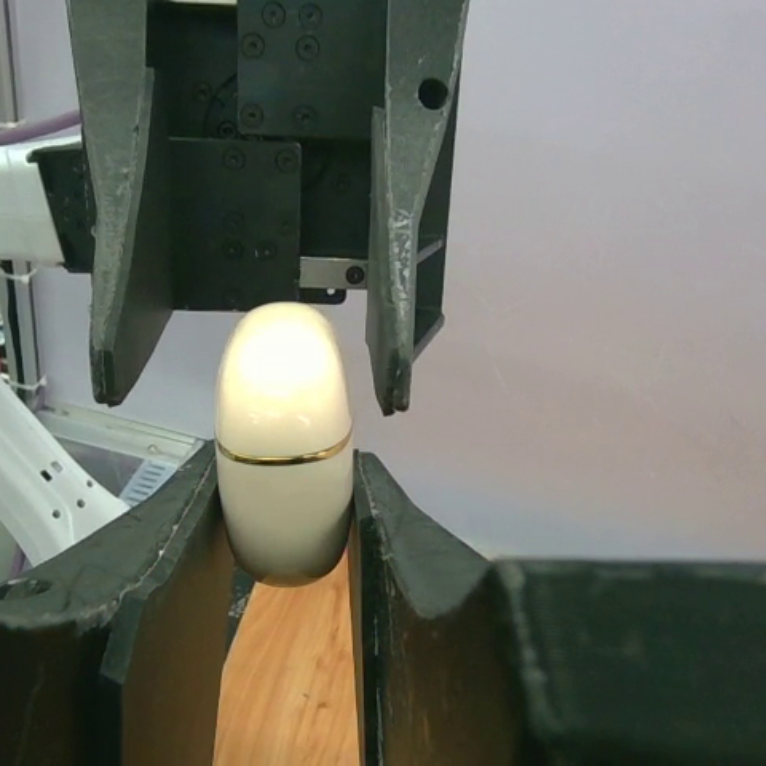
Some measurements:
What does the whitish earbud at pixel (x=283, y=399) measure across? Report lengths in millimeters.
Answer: 21 mm
